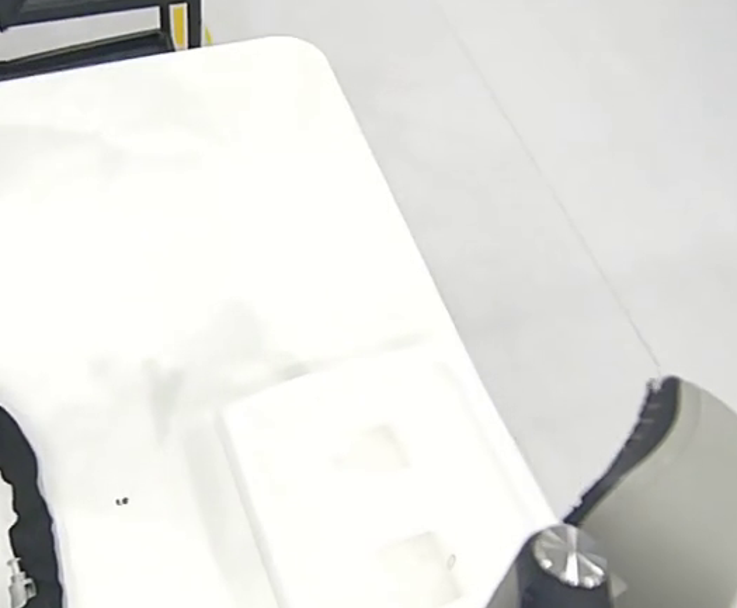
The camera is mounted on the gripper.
The spot at (337, 372) — depth? Give it in m. No need to be exact.
=> 0.5 m.
From where this photo was taken, how far away is the spot at (246, 437)? Give it in m. No need to be exact.
=> 0.5 m.
how far the spot at (696, 40) from the spot at (246, 437)
Give it in m. No need to be exact.
=> 1.8 m.
Give me the range from the camera to the spot at (696, 40). Give it in m. No need to be exact.
=> 1.8 m.
